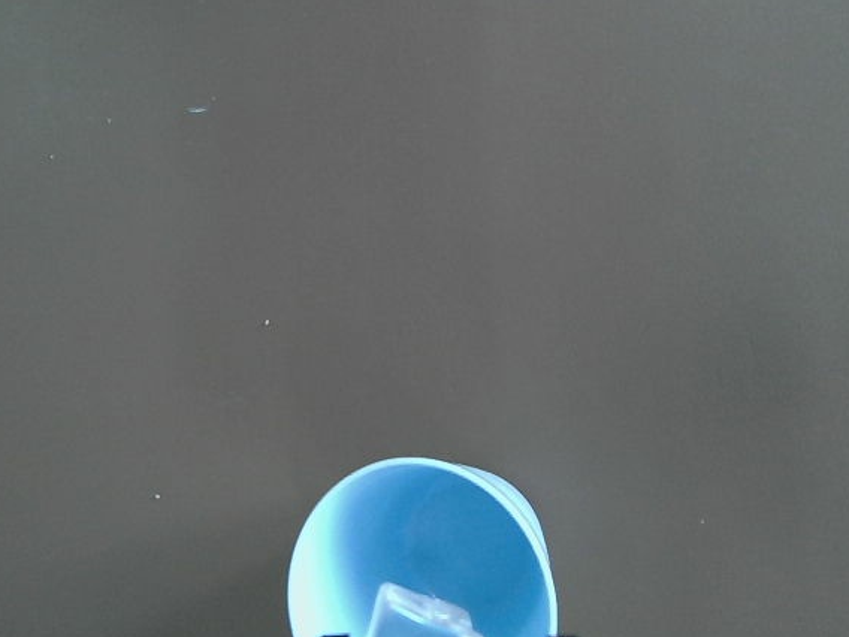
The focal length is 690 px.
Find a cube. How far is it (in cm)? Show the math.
Location: (420, 630)
Endpoints: (371, 619), (470, 619)
Apparent span = 470 - 371 = 99 px
Actual span ≈ 2.3 cm
Distance from the camera = focal length · actual span / apparent span = 690 · 2.3 / 99 = 16.0 cm
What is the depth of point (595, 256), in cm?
27.0
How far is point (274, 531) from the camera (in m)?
0.291
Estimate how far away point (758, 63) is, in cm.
26.3
